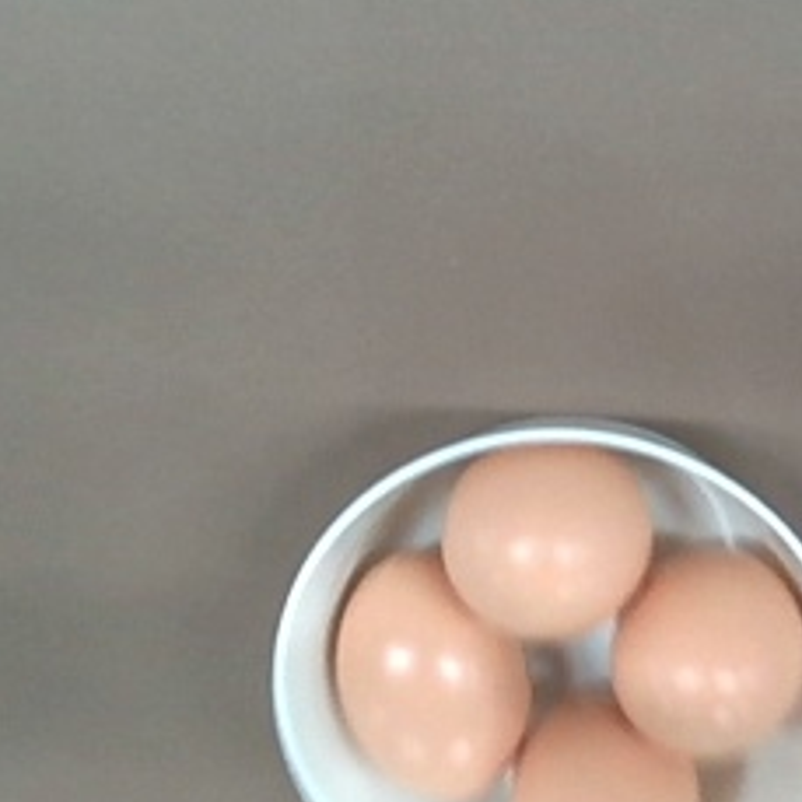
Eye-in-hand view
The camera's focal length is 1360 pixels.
To grasp the tan-orange egg at (548,534), the gripper must open about 4.0 centimetres.
